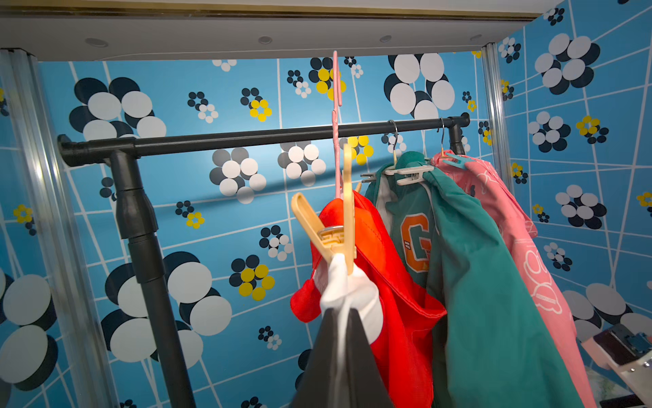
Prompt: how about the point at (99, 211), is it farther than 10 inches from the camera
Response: Yep

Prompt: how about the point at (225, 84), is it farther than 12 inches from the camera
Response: Yep

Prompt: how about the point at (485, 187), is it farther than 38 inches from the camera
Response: Nope

